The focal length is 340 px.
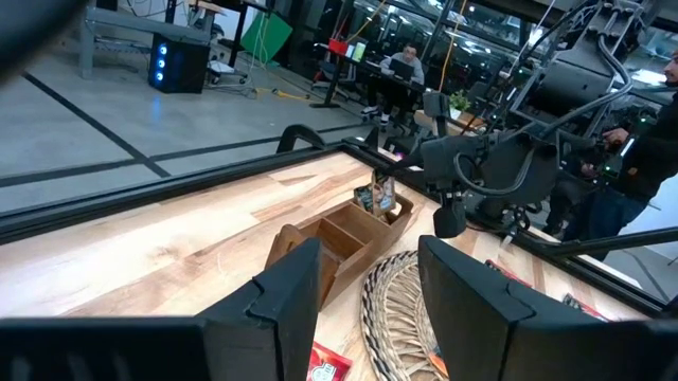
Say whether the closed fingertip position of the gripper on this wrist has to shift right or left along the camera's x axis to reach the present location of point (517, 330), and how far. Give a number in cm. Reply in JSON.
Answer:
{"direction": "right", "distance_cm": 1.9}

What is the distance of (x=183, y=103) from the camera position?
3.15m

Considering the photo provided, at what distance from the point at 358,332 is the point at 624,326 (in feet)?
1.10

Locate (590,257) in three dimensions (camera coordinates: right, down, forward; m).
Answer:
(0.519, 0.132, 0.708)

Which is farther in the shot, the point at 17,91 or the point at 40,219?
the point at 17,91

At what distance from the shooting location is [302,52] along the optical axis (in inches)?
170.83

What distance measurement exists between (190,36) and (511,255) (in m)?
3.64

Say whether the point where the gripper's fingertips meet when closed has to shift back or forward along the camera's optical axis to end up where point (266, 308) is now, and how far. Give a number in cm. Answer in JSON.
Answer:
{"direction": "back", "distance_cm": 4.6}

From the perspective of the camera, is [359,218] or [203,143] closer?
[359,218]

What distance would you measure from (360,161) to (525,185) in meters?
0.52

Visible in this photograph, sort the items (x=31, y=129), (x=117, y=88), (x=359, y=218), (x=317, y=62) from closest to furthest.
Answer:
(x=359, y=218)
(x=31, y=129)
(x=117, y=88)
(x=317, y=62)

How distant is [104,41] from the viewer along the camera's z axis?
319.4 cm

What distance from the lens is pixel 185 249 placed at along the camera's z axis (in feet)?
1.19

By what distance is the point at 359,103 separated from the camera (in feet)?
14.79

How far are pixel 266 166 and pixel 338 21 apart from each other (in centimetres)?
374.5

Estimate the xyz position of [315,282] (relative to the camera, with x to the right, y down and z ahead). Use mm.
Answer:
(-7, 24, 93)

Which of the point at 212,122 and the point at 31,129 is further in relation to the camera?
the point at 212,122

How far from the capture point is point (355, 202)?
0.50 metres

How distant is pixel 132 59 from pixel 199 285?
4.25 metres

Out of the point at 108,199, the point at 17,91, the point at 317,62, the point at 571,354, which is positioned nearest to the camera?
the point at 571,354

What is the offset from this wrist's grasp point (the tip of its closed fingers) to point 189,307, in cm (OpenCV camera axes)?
(-14.4, 8.1, 19.2)

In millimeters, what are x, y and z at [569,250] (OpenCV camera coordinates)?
(438, 108, 653)

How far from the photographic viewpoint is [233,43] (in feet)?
13.61

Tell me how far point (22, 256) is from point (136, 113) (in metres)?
2.72

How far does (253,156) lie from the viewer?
8.755 ft

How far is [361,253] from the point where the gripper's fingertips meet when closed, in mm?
291

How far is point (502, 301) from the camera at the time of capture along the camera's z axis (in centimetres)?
6.5
